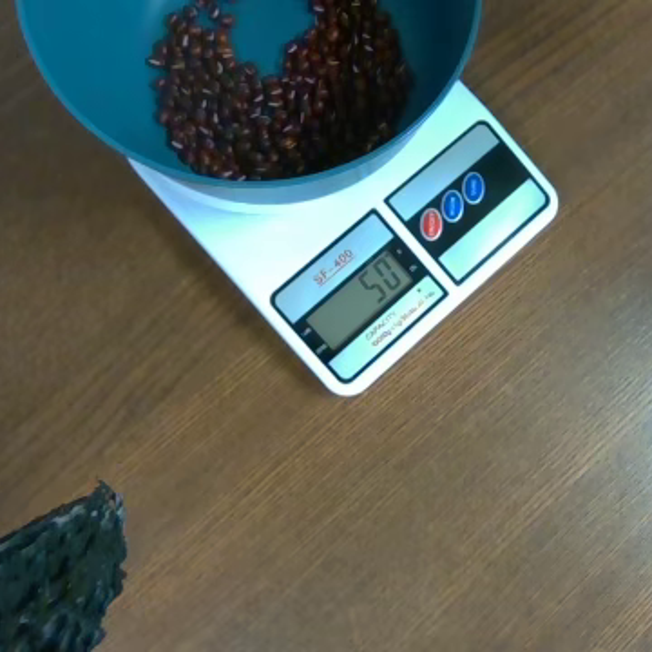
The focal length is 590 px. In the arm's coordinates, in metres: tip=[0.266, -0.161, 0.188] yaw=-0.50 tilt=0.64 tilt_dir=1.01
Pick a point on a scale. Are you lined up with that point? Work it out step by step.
Scale: at (355, 263)
Spot straight below the gripper: (385, 468)
Gap right in the image ≈ -0.016 m
Gap up in the image ≈ 0.098 m
Image right, in the arm's axes = (cos(yaw), sin(yaw)) = (cos(-0.50), sin(-0.50)) = (0.878, -0.479)
Image up, in the arm's axes = (-sin(yaw), cos(yaw)) = (0.479, 0.878)
Move = gap right · image right + gap up · image up = -0.016 · (0.878, -0.479) + 0.098 · (0.479, 0.878) = (0.033, 0.094) m
New position = tip + move = (0.266, -0.161) + (0.033, 0.094) = (0.299, -0.067) m
Distance to move = √(0.033² + 0.094²) = 0.100 m
Lined up (within 0.02 m)? 0.100 ≥ 0.02, so no
